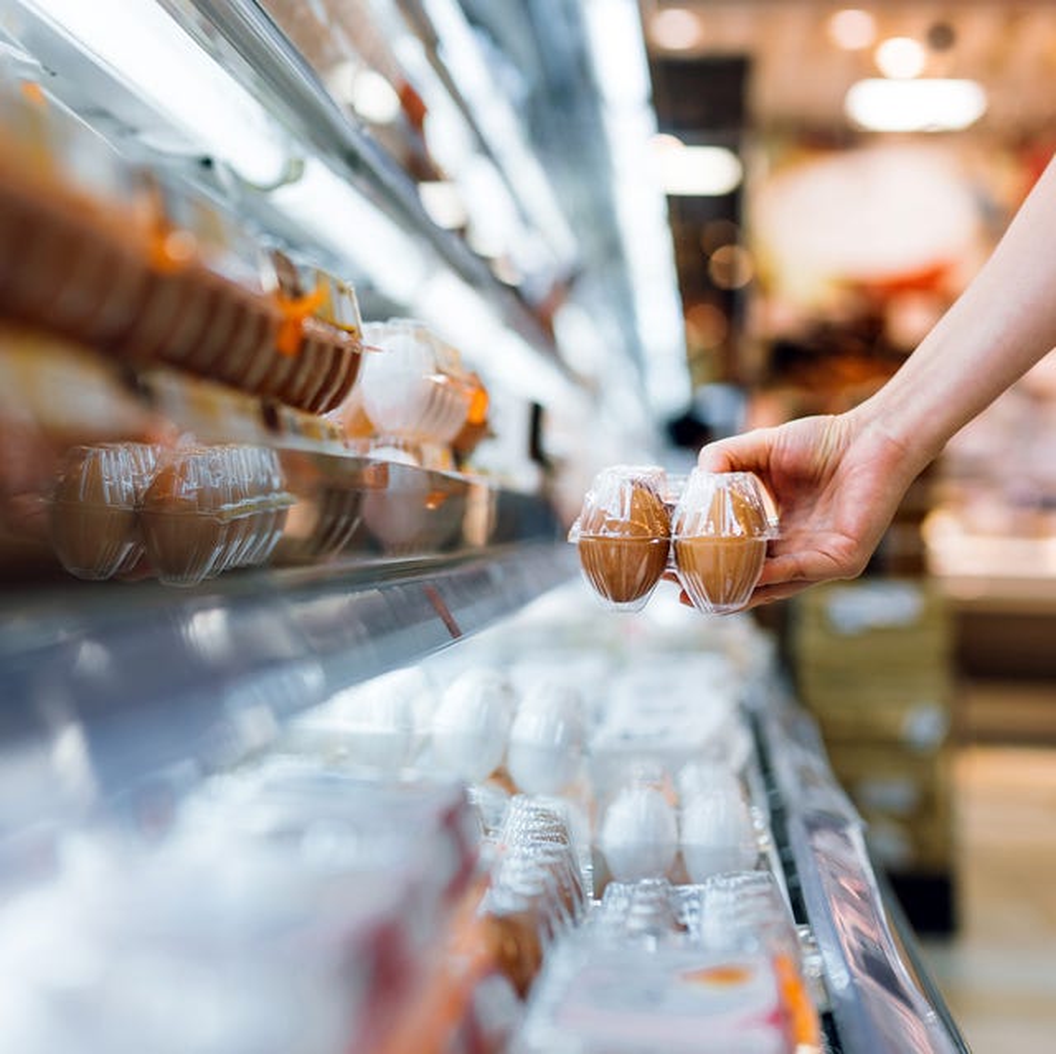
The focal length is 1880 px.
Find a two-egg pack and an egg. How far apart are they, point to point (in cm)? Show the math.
Two-egg pack: pixel (674, 536), depth ~ 92.6 cm
Egg: pixel (720, 540), depth ~ 90.9 cm
Difference in the image plane ~ 2.1 cm
Depth difference = 92.6 - 90.9 = 1.7 cm
Straight-line distance = sqrt(difference in the image plane**2 + depth difference**2) = sqrt(2.1**2 + 1.7**2) = 2.7 cm
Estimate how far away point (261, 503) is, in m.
0.73
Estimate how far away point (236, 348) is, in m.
0.67
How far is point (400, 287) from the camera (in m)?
1.27
